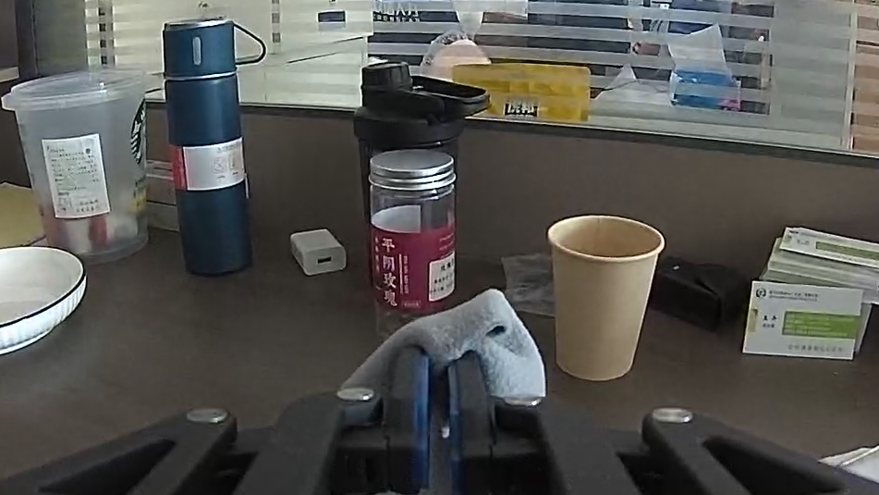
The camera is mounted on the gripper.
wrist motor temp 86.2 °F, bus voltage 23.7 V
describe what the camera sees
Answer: A gripper holds a grey cloth over a dark desk with bottles, a jar, a cup, a white dish, a plastic tub and a stack of cards, with a window with slats behind.
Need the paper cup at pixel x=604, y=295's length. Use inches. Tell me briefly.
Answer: Somewhere around 4.5 inches.
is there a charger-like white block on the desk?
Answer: Yes, a small white block with a port sits on the desk.
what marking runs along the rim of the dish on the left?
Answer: A thin dark line runs along its rim.
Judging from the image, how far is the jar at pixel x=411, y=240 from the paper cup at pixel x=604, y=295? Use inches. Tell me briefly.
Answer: My estimate is 5.4 inches.
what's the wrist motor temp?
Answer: 86.2 °F
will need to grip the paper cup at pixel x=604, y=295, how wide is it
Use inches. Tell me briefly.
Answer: Just about 2.4 inches.
